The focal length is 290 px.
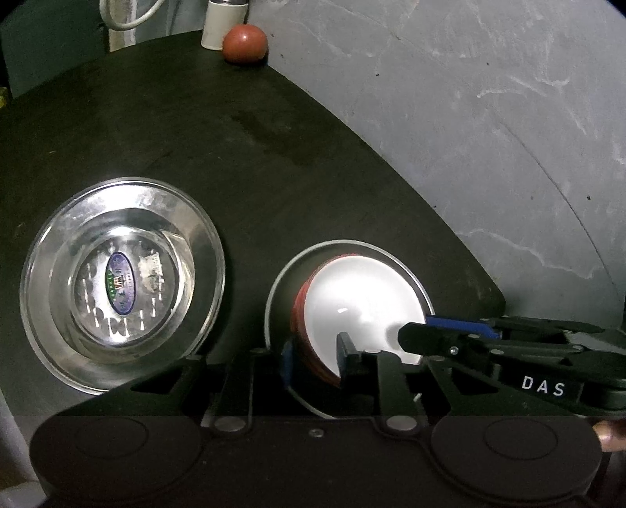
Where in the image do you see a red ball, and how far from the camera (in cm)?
(244, 42), 32.1 cm

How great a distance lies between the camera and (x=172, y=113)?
279 mm

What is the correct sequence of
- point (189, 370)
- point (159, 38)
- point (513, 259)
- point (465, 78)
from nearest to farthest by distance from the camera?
point (189, 370) < point (465, 78) < point (513, 259) < point (159, 38)

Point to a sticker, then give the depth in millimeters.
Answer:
[121,281], 185 millimeters

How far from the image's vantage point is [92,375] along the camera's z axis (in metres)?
0.136

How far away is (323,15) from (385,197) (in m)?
0.262

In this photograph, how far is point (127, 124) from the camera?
0.253 m

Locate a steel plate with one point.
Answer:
(281, 281)

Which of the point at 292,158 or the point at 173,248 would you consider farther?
the point at 292,158

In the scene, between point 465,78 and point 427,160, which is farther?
point 427,160

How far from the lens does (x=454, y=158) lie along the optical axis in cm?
29.5

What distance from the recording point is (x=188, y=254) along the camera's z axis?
20.2cm

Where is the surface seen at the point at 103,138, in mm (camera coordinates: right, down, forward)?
(-236, -143, 236)

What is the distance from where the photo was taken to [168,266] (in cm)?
20.1

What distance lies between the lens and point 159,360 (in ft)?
0.519

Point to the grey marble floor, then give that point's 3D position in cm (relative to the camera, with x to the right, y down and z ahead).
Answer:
[489, 136], at (18.1, -13.9, 24.9)

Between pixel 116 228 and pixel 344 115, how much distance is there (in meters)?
0.314

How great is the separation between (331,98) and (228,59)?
6.78 inches

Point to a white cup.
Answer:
(219,23)

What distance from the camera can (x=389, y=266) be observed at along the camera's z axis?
0.613 feet

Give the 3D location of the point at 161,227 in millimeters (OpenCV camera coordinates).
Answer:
(-121, -31, 203)

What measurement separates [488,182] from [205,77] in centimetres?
38.9
